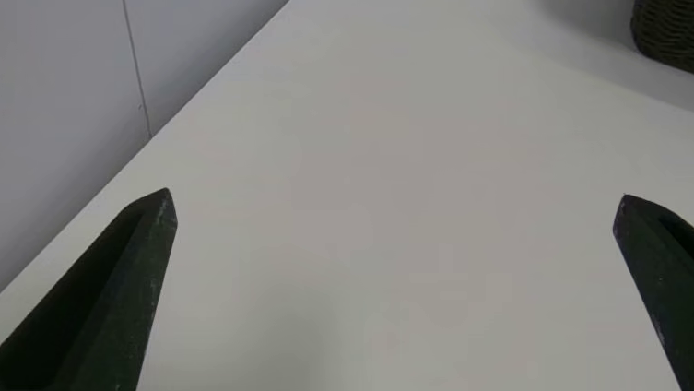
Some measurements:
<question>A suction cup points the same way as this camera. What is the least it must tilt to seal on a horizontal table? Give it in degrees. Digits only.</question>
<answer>42</answer>
